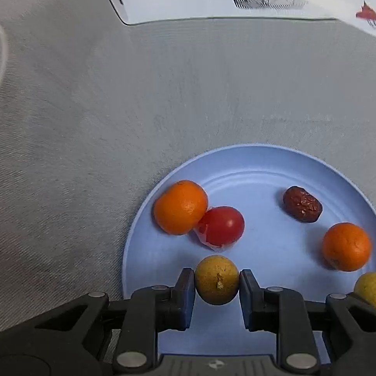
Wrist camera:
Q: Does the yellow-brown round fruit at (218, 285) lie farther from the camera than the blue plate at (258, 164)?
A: No
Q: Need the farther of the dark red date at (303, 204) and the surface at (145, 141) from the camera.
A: The surface at (145, 141)
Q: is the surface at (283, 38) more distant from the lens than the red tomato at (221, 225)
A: Yes
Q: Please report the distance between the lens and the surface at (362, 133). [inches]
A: 10.4 in
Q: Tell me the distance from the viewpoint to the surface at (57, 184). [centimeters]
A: 18.4 cm
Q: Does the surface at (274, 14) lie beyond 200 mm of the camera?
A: Yes
